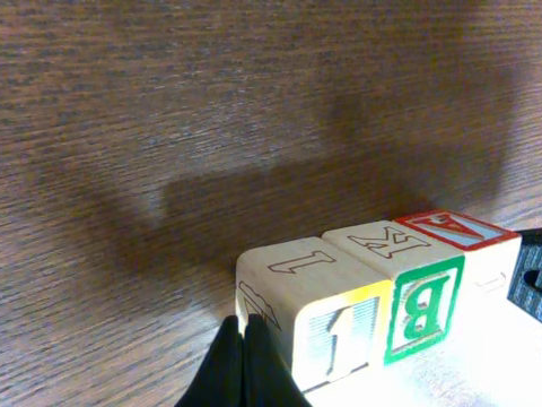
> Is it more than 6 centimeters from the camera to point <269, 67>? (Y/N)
Y
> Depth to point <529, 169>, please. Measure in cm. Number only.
17
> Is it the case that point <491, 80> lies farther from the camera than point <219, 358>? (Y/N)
Y
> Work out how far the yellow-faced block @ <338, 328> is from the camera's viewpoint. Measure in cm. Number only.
9
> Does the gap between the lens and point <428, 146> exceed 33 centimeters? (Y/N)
N
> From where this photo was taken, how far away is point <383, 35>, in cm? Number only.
11
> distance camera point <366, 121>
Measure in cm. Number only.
12
